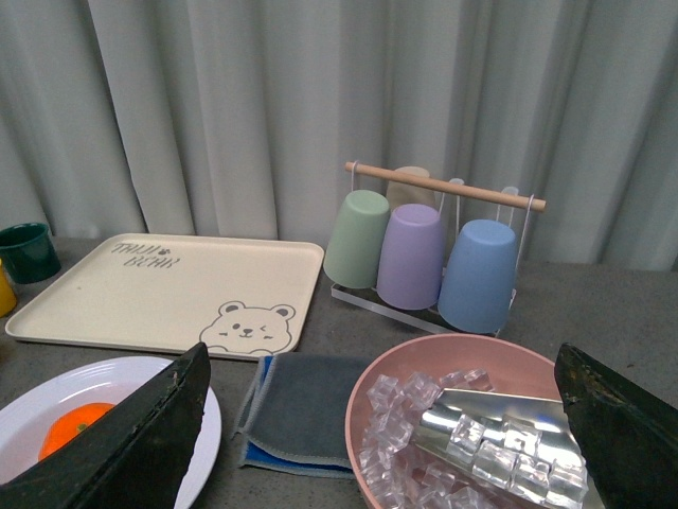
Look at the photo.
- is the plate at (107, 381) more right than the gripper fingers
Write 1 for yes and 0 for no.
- 0
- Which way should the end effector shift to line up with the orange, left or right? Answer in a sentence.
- The lateral correction needed for the orange is to the left.
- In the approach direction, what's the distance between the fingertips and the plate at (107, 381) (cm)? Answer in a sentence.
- The approach-axis offset between the TCP and the plate at (107, 381) is 23.8 cm.
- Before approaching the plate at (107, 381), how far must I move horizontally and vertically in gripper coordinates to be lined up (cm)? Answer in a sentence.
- Aligning the claw with the plate at (107, 381) in the tool frame takes 25.1 cm left and 25.8 cm down.
